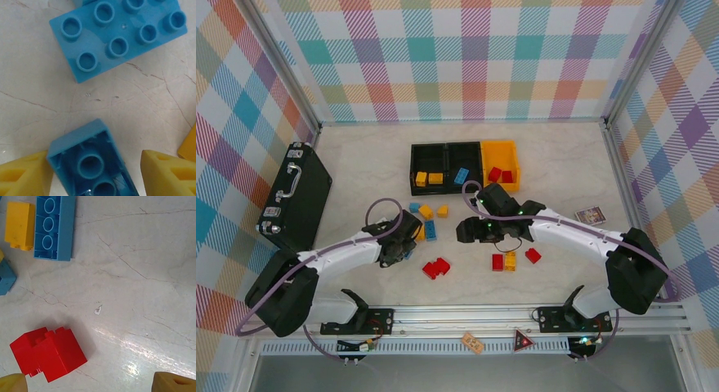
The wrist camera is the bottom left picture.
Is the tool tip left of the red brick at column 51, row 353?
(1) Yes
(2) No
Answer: (2)
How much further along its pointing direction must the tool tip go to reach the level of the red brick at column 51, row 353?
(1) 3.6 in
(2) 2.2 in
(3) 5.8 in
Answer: (1)
